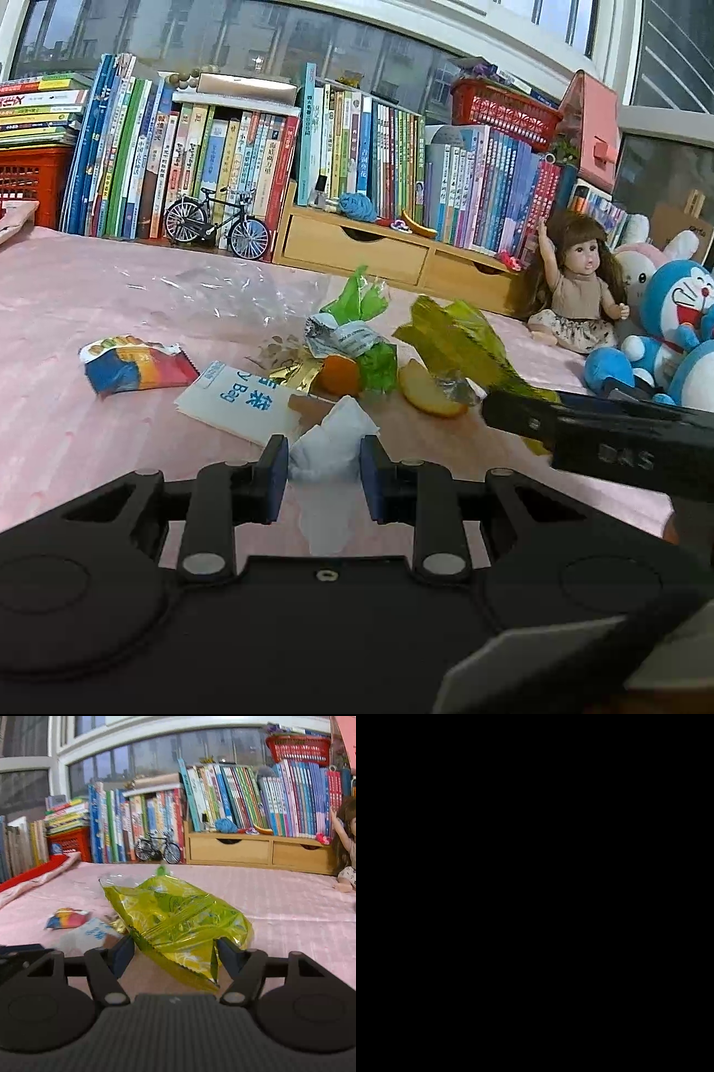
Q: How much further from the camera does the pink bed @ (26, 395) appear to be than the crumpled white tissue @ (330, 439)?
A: 2.2 inches
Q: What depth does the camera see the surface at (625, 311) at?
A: 21.7 inches
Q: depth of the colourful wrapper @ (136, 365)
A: 9.6 inches
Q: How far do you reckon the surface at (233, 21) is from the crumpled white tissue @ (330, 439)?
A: 36.7 inches
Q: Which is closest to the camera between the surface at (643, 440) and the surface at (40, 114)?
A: the surface at (643, 440)
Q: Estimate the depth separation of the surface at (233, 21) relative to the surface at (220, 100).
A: 4.9 inches
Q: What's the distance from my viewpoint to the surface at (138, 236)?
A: 22.8 inches
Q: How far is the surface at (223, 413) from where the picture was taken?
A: 10.1 inches
